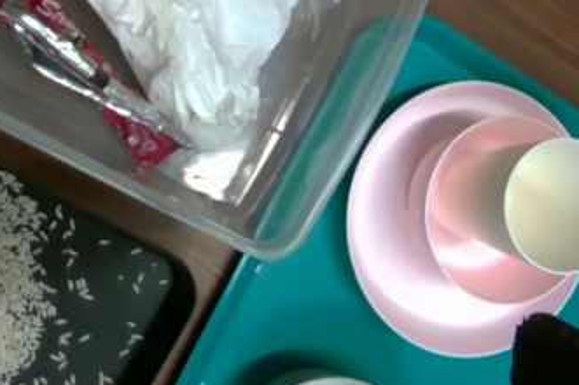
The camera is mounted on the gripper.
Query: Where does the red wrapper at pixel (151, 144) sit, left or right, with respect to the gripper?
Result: left
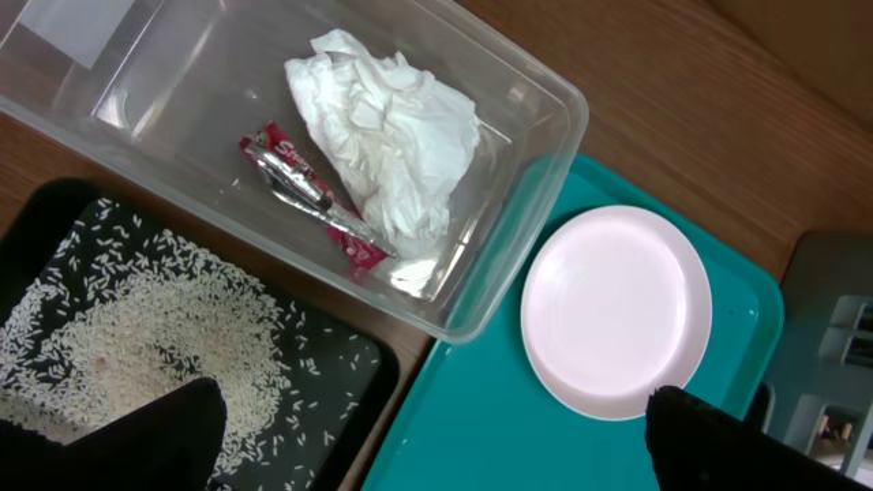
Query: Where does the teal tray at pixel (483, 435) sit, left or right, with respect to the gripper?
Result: right
